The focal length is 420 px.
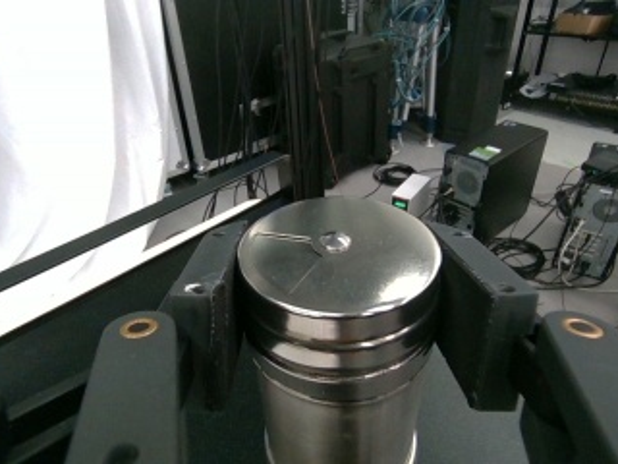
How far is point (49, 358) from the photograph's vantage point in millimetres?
183

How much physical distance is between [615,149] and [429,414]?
1411mm

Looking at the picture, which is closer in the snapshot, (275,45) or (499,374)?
(499,374)

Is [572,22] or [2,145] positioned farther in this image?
[572,22]

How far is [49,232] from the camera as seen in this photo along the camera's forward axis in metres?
1.519

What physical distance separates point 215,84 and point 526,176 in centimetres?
131.4

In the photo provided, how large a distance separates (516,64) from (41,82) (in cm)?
266.6

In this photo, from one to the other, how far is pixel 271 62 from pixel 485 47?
3.252 feet

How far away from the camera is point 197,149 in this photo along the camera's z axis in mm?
1900

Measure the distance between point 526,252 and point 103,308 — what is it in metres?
1.571

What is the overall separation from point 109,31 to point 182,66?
32.8cm

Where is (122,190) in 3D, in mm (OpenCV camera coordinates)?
(-741, -165, 1636)

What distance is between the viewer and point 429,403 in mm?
322

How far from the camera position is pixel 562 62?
2665 mm

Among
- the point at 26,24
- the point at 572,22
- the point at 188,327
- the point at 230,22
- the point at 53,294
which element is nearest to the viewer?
the point at 188,327

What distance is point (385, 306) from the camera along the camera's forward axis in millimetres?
70

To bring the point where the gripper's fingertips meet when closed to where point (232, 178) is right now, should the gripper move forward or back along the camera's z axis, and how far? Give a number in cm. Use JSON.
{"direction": "forward", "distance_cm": 13.6}

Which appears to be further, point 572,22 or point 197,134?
point 572,22

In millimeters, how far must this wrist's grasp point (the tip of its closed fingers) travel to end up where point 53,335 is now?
155

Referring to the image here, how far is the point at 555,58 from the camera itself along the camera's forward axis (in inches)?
105.69

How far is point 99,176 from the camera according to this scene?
1.542 m

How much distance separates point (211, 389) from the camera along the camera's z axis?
0.073 meters

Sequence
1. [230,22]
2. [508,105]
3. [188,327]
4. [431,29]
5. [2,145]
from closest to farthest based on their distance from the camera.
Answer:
1. [188,327]
2. [2,145]
3. [230,22]
4. [431,29]
5. [508,105]

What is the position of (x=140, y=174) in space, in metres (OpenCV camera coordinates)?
(-0.683, -0.230, 1.665)

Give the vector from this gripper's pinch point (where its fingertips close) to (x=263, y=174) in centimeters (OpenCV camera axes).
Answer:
(-3.5, -4.6, 16.5)

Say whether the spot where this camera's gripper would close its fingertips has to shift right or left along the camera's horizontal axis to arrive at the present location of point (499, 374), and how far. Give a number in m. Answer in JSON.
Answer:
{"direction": "right", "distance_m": 0.029}

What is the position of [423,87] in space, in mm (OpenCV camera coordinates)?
(578, -726, 2130)
